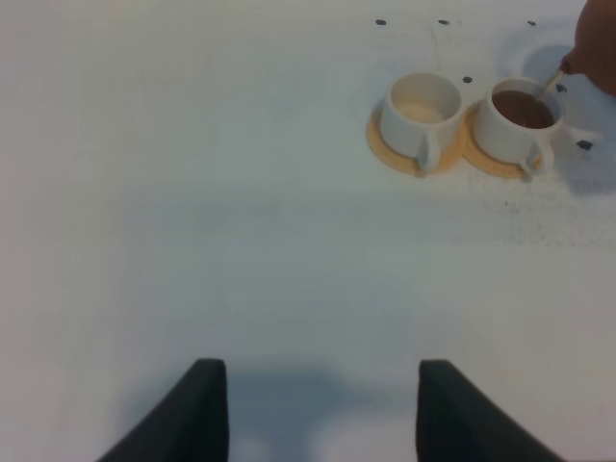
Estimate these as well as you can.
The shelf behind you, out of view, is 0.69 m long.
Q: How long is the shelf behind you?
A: The shelf behind me is 0.69 m long.
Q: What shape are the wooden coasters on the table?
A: The coasters are round.
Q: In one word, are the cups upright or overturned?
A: Upright
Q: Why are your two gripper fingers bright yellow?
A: They aren't yellow; they're black.
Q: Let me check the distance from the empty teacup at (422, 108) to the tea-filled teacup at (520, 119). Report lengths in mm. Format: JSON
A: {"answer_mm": 69}
